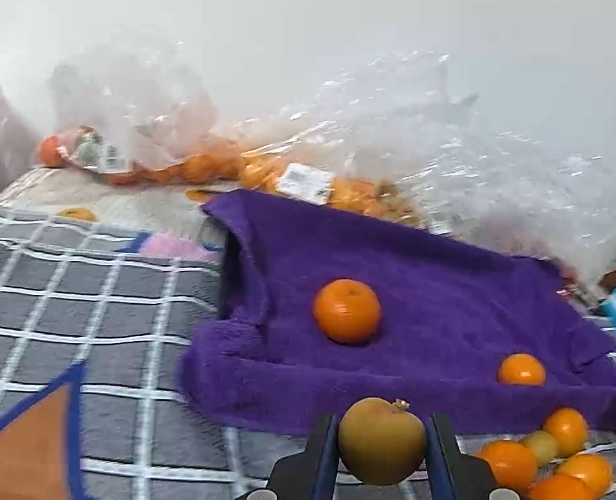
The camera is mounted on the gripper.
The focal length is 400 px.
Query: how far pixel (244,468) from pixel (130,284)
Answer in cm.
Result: 14.5 cm.
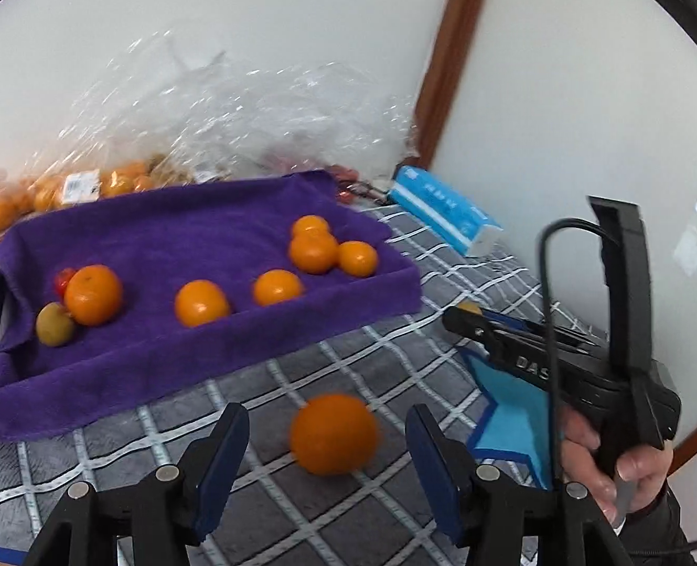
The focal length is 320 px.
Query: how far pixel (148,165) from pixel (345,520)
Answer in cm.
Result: 42.5 cm.
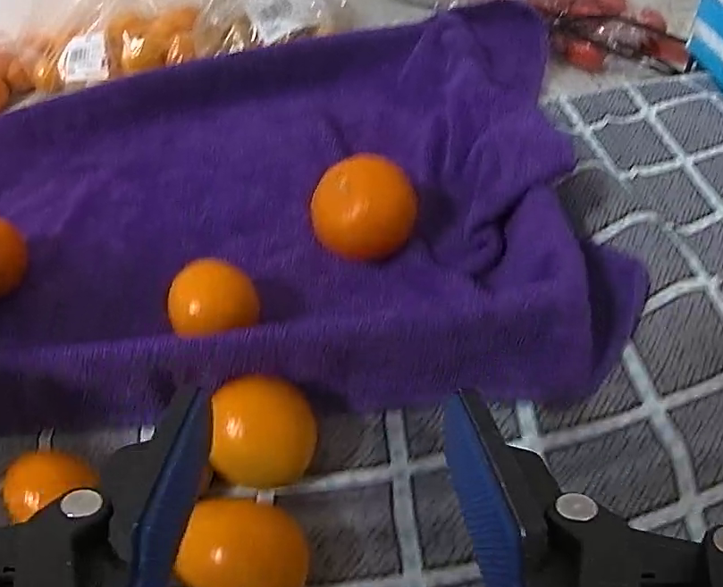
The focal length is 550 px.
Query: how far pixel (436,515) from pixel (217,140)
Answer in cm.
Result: 22.5 cm.
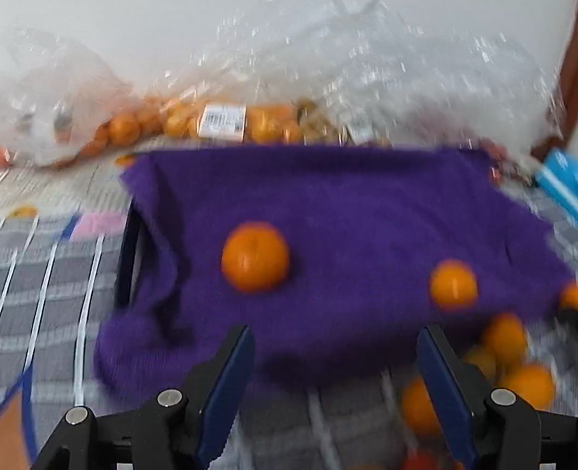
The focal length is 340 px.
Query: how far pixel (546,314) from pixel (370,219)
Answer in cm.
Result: 17.1 cm.
